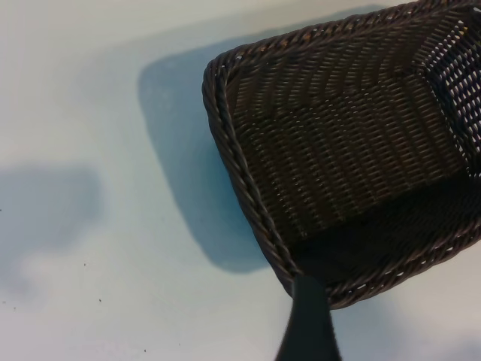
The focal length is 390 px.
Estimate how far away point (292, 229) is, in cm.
36.0
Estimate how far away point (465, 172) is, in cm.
41.5
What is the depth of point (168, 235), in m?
0.338
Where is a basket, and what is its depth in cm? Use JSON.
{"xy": [344, 122], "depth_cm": 40.4}
